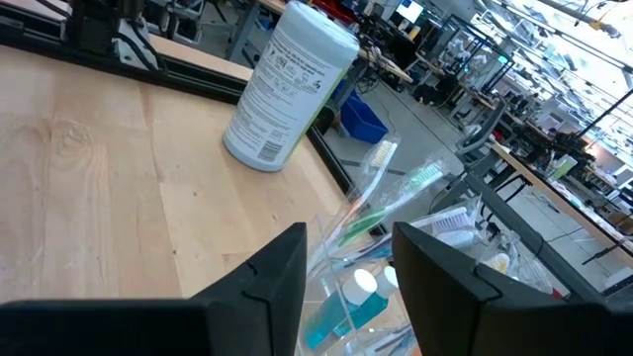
gripper advance to level with the cup at [341, 305]: 12 cm
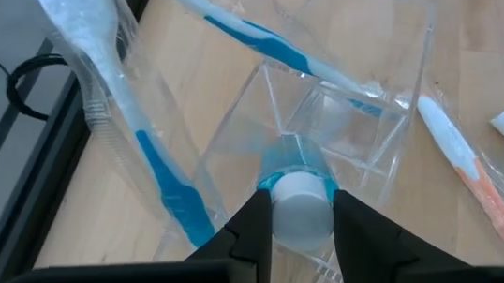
gripper advance to level with the orange toothbrush at [481, 183]: 6 cm
